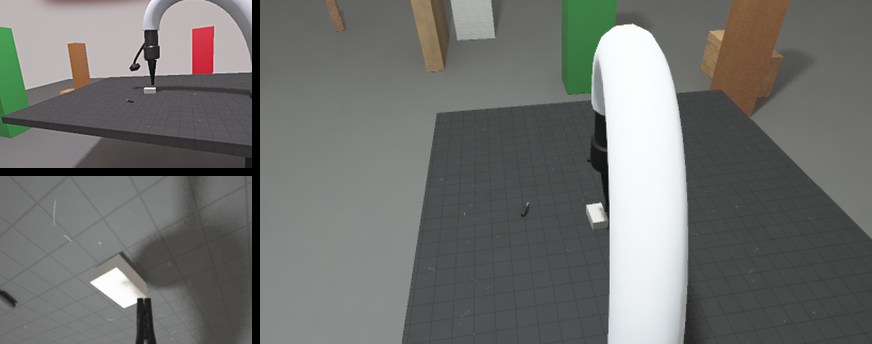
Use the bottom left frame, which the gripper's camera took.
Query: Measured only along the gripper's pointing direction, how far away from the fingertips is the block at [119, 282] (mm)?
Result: 12
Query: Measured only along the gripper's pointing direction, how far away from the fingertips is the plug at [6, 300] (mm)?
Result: 22
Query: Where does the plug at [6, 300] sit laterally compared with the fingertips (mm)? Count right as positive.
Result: -168
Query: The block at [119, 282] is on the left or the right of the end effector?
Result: left
